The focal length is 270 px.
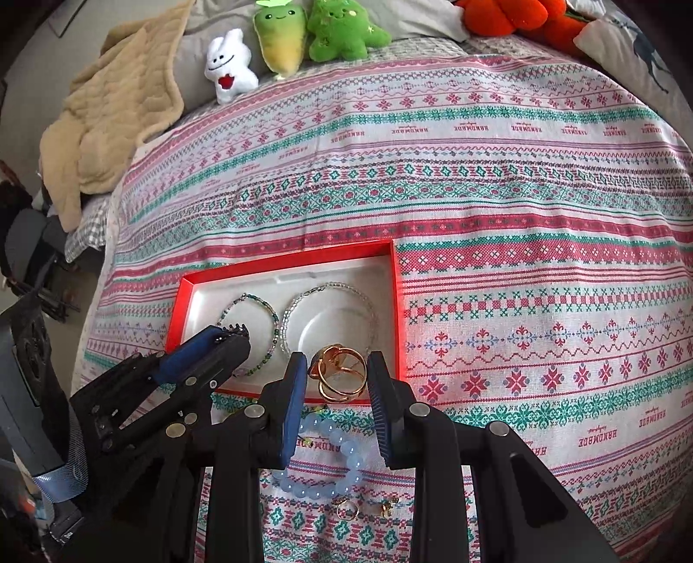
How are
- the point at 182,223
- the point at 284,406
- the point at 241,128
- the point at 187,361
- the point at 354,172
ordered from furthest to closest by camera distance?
the point at 241,128, the point at 182,223, the point at 354,172, the point at 187,361, the point at 284,406

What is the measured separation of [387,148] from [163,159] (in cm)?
45.6

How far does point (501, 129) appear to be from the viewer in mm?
217

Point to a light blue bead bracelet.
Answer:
[322,466]

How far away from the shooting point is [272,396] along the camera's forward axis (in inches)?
3.48

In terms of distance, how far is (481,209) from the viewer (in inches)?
7.54

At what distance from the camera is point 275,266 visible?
0.189m

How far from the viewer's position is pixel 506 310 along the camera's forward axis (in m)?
0.164

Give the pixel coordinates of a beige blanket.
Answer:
[113,126]

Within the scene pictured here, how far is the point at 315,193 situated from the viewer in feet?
0.803

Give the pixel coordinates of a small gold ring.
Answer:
[347, 510]

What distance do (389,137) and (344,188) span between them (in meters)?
0.092

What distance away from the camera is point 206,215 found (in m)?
0.289

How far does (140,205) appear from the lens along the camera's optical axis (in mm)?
429

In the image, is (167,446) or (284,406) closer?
(167,446)

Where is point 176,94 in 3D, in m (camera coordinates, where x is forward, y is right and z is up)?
(0.479, -0.456, 0.552)

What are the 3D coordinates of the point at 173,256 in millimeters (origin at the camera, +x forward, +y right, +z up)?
(301, -218, 48)

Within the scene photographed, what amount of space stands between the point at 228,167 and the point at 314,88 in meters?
0.174

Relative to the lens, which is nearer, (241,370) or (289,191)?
(241,370)

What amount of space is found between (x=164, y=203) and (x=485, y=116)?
1.672 ft
